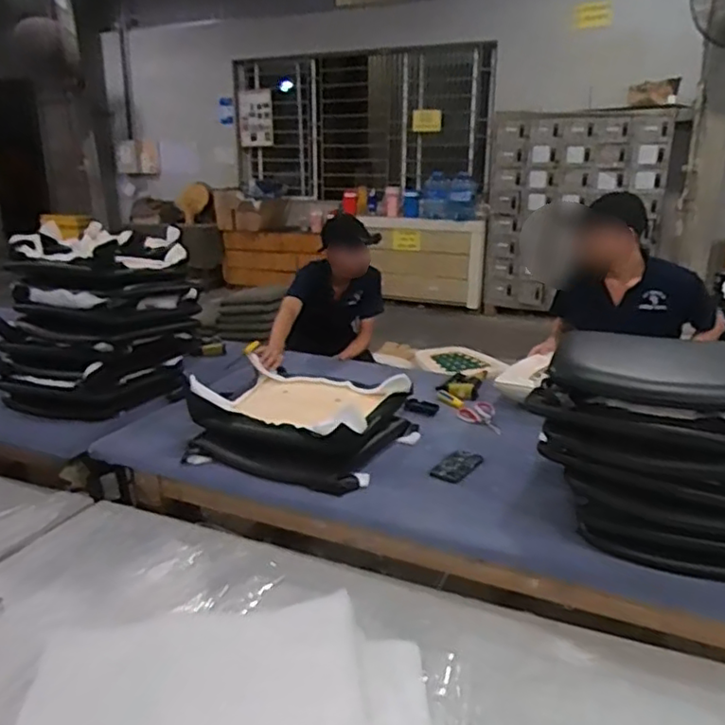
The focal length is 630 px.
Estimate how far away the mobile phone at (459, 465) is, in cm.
164.5
